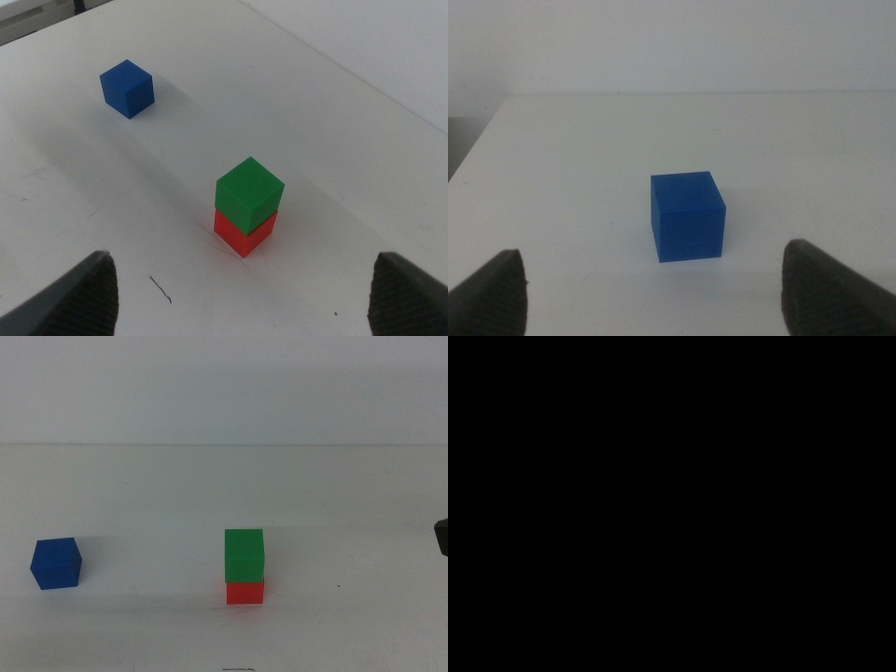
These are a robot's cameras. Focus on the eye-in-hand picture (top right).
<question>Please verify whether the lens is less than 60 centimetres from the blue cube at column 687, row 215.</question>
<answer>Yep</answer>
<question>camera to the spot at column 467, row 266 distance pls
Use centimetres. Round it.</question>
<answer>Roughly 33 centimetres from the viewpoint.</answer>
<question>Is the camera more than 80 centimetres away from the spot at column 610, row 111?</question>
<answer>Nope</answer>
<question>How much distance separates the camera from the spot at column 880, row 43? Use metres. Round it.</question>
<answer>Around 0.62 metres.</answer>
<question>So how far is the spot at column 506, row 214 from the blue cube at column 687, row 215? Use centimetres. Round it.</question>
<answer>My estimate is 18 centimetres.</answer>
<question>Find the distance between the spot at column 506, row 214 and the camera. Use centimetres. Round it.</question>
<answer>The spot at column 506, row 214 sits about 39 centimetres away.</answer>
